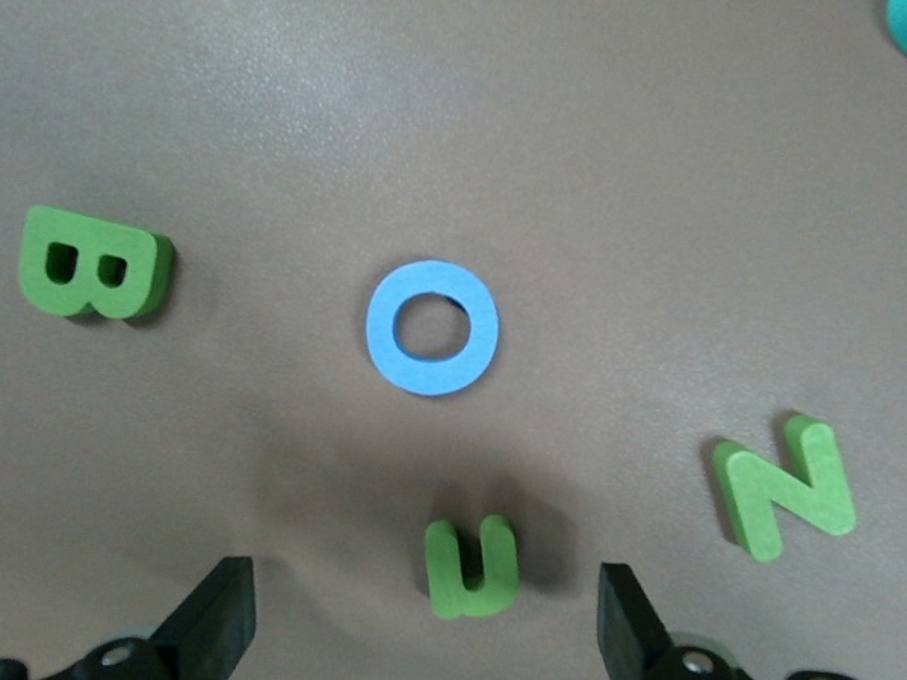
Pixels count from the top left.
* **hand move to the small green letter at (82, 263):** Left: 8cm / up: 9cm / back: 2cm.
